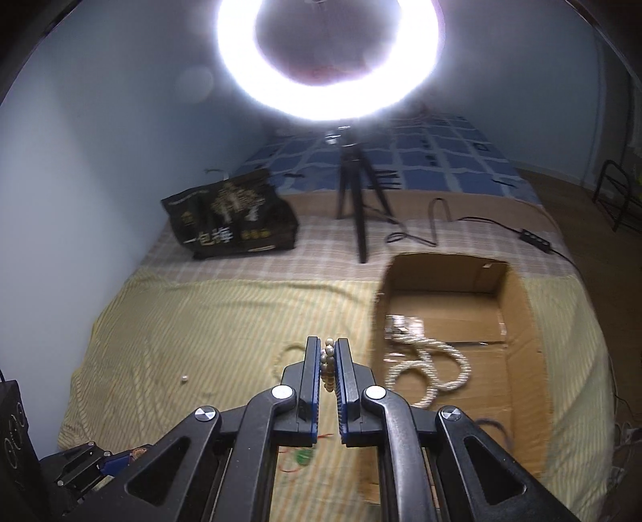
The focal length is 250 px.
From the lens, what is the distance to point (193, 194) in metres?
0.366

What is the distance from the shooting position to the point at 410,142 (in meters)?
0.744

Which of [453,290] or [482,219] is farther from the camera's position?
[482,219]

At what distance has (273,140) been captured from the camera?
3.357ft

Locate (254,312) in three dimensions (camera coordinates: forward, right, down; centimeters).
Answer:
(34.6, -9.9, 4.9)

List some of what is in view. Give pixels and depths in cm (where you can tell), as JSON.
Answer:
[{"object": "white twisted rope necklace", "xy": [425, 366]}, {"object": "red-corded green pendant", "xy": [301, 458], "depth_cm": 20.7}, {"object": "pearl strand", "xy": [328, 361]}]

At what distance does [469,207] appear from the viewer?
1.383 ft

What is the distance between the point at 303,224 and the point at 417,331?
299 mm

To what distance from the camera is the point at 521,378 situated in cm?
18.5

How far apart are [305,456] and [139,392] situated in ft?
0.918

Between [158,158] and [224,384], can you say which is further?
[158,158]

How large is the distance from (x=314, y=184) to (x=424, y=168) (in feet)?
1.025

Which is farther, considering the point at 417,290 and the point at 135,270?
the point at 135,270

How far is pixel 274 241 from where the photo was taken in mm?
413

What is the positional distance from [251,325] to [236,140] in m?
0.831

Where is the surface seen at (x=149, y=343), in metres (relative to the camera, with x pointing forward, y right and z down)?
(0.336, -0.296, 0.110)

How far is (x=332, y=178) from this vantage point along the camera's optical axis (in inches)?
24.02

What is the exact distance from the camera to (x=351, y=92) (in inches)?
9.24
